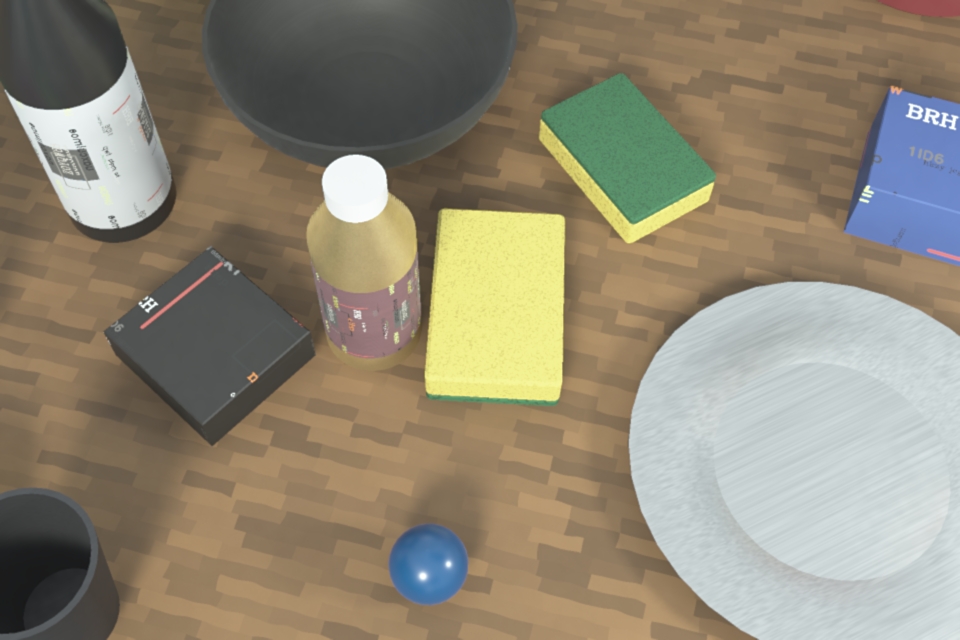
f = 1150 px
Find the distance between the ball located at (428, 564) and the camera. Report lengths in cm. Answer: ~55.3 centimeters
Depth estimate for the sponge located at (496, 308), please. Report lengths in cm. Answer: ~64.1 centimeters
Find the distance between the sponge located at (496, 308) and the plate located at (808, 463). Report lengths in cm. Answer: ~18.9 centimeters
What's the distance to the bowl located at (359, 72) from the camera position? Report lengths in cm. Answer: ~75.6 centimeters
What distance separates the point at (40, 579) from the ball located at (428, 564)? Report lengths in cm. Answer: ~19.9 centimeters
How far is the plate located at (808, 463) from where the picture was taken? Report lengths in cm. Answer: ~62.1 centimeters
